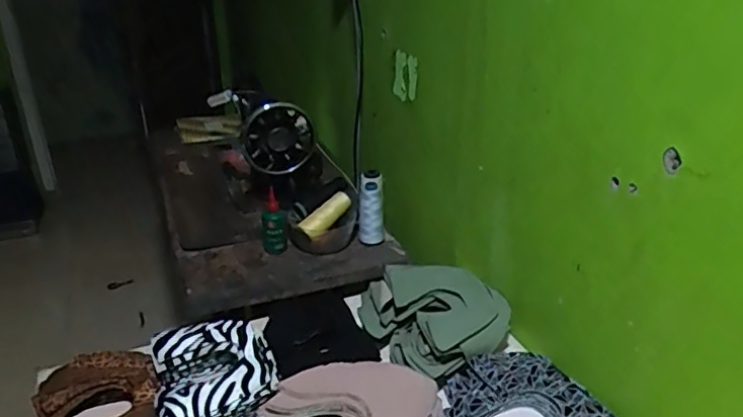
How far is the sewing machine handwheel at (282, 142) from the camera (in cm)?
111.3
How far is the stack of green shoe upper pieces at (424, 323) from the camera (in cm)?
81.4
